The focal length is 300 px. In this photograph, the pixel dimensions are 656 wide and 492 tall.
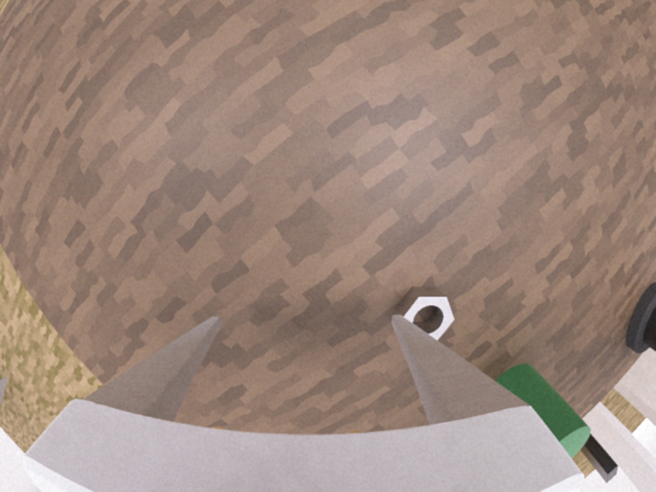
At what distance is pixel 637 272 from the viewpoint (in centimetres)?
20.1

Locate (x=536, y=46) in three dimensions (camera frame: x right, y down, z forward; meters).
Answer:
(0.154, -0.148, 0.149)

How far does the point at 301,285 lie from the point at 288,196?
0.184 feet

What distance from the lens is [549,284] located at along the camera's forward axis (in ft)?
0.64

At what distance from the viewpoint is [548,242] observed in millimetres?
187

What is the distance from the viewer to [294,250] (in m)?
0.18

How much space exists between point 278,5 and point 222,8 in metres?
0.04

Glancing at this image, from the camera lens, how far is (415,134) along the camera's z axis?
166 millimetres

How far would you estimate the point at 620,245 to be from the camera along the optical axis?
19.1 centimetres

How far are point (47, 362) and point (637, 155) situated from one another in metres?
2.45

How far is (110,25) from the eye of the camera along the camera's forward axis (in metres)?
0.14

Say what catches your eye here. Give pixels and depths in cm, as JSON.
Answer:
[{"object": "nut", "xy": [421, 300], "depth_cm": 17.4}, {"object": "cylinder", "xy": [547, 405], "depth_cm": 16.0}]

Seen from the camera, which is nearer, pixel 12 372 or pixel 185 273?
pixel 185 273

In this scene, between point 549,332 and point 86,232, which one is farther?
point 549,332

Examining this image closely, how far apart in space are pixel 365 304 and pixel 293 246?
0.197 feet

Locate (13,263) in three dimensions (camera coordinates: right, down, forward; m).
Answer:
(-0.304, 0.017, 0.175)

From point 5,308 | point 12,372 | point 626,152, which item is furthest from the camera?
point 12,372

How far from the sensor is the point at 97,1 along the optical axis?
127mm
